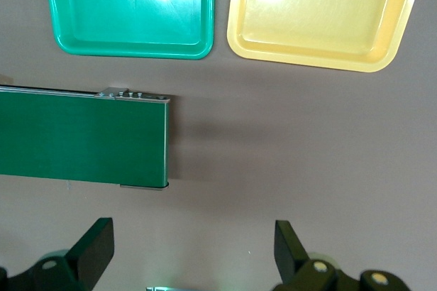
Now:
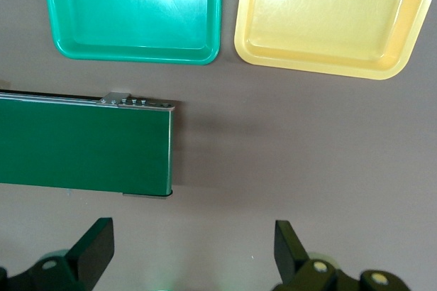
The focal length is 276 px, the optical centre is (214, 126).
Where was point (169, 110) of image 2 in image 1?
[164, 102]
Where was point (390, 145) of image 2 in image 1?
[383, 138]
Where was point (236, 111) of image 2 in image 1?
[230, 104]
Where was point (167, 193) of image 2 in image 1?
[164, 185]
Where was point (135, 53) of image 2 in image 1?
[132, 48]
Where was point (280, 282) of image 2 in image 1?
on the gripper
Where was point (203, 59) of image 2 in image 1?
[197, 54]
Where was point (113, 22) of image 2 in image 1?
[111, 19]
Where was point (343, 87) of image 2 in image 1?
[334, 81]
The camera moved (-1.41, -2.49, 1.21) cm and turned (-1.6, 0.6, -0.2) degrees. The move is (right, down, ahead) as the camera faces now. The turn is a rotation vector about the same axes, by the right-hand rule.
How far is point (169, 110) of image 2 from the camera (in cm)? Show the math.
Same point in image 1: (164, 102)
Lens distortion: small
With the camera's turn undone = (164, 102) rotated by (1.6, -0.6, 0.2) degrees = (161, 94)
Parallax in y = 94 − 110 = -16 px
Pixels from centre = 94 − 126 = -32 px
Depth = (focal length × move down − pixels from centre × move ahead) ÷ parallax = (276 × (-2.49) − (-32) × 1.21) ÷ (-16) = (-687.24 − (-38.72)) ÷ (-16) = -648.52 ÷ (-16) = 40.5 cm
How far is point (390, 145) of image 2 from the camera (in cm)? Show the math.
Same point in image 1: (383, 138)
Lens distortion: small
With the camera's turn undone = (383, 138) rotated by (1.6, -0.6, 0.2) degrees = (379, 131)
Parallax in y = 131 − 145 = -14 px
Pixels from centre = 131 − 126 = 5 px
Depth = (focal length × move down − pixels from centre × move ahead) ÷ parallax = (276 × (-2.49) − 5 × 1.21) ÷ (-14) = (-687.24 − 6.05) ÷ (-14) = -693.29 ÷ (-14) = 49.5 cm
